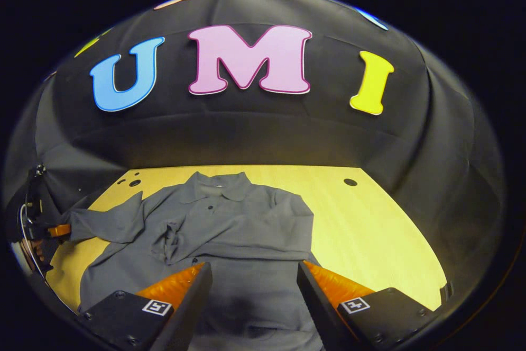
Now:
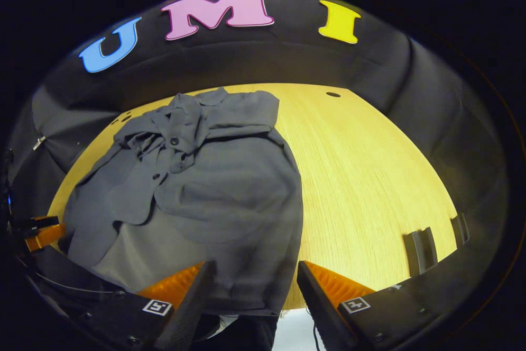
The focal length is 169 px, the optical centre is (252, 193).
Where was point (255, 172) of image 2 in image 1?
[299, 303]
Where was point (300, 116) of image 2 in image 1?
[328, 223]
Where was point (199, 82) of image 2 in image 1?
[216, 156]
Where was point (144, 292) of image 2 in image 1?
on the gripper
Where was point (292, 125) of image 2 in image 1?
[323, 237]
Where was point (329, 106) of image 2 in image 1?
[351, 202]
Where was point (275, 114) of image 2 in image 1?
[310, 229]
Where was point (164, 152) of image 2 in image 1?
hidden
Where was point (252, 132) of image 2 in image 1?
[293, 257]
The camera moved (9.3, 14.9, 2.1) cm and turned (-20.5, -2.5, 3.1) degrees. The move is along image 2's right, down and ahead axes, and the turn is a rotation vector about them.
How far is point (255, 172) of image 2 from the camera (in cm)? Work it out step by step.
Same point in image 1: (299, 303)
Lens distortion: too large to triangulate
Estimated depth ≈ 25.3 cm
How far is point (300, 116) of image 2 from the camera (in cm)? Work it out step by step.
Same point in image 1: (328, 223)
Lens distortion: too large to triangulate
Estimated depth ≈ 36.6 cm
